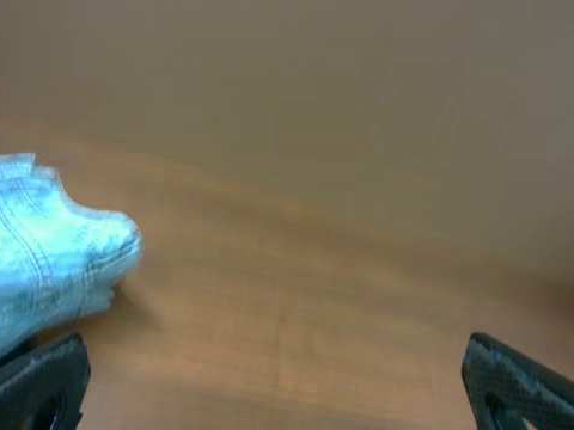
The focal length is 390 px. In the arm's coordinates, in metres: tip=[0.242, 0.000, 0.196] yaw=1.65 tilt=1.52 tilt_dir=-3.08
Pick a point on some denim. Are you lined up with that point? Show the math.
Denim: at (13, 257)
Where the gripper would land, going straight down: below the image
Gap right in the image ≈ -0.141 m
Gap up in the image ≈ 0.142 m
Image right, in the arm's axes = (cos(yaw), sin(yaw)) = (cos(1.65), sin(1.65)) = (-0.079, 0.997)
Image up, in the arm's axes = (-sin(yaw), cos(yaw)) = (-0.997, -0.079)
Move = gap right × image right + gap up × image up = -0.141 × (-0.079, 0.997) + 0.142 × (-0.997, -0.079) = (-0.130, -0.152) m
Target = tip + move = (0.242, 0.000) + (-0.130, -0.152) = (0.112, -0.152) m
Distance to move = √((-0.130)² + (-0.152)²) = 0.200 m
Lined up (within 0.02 m)? 0.200 ≥ 0.02, so no
